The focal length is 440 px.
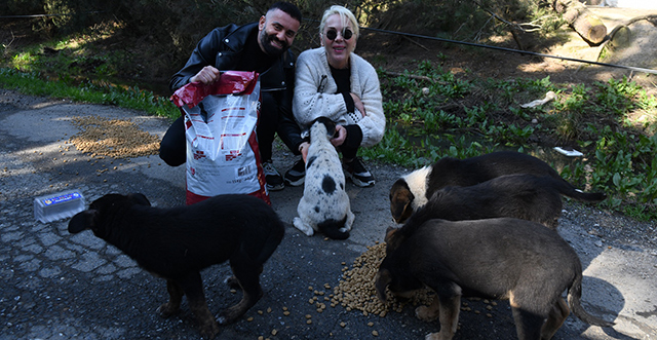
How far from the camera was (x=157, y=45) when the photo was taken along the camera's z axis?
13484 millimetres

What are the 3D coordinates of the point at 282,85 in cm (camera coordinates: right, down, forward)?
(-49, -91, 476)

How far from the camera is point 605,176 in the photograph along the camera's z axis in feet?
18.3

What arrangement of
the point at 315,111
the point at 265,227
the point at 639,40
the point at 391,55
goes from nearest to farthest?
the point at 265,227 < the point at 315,111 < the point at 639,40 < the point at 391,55

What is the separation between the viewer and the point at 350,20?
191 inches

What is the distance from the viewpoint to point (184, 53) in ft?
41.4

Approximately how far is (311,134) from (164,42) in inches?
405

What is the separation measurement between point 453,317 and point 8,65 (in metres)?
17.5

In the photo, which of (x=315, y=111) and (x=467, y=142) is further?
(x=467, y=142)

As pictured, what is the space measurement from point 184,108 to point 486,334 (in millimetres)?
3005

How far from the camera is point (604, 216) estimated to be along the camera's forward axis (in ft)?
15.1

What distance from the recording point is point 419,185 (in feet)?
13.7

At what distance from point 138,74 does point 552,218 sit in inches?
562

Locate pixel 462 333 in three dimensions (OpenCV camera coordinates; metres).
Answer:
(0.89, 1.09, 2.94)

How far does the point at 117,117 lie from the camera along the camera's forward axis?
7.54m

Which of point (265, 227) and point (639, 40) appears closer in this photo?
point (265, 227)

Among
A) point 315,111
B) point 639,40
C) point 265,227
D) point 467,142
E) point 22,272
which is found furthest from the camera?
point 639,40

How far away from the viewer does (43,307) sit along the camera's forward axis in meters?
3.01

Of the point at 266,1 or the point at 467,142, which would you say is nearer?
the point at 467,142

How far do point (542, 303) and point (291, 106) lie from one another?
333cm

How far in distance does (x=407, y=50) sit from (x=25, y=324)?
12407 millimetres

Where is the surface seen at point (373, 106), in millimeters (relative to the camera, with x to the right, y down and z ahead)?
(508, -723, 5016)

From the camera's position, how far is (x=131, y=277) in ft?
11.1
